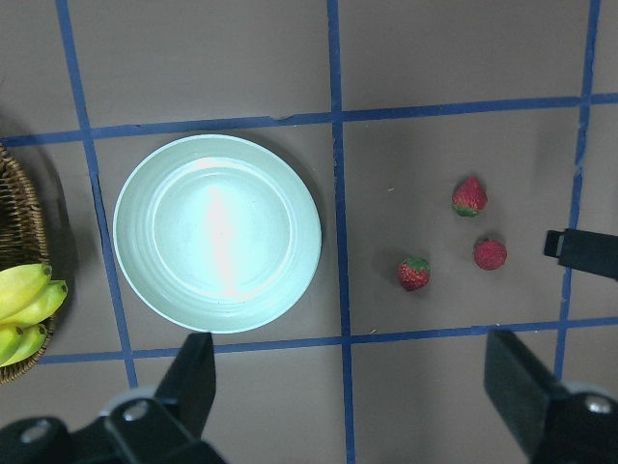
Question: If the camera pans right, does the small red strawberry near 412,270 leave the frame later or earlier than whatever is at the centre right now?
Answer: later

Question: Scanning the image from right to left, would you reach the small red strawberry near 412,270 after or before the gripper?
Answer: before

